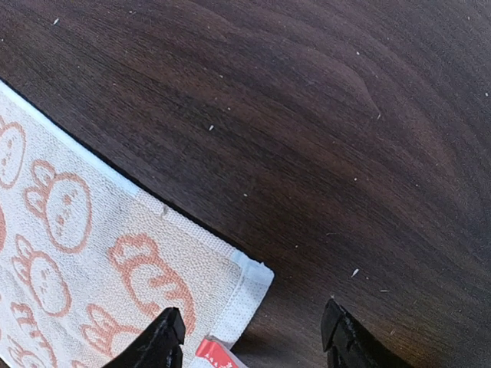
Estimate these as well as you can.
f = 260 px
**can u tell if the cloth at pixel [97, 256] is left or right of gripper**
left

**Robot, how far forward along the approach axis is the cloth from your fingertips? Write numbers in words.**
forty millimetres

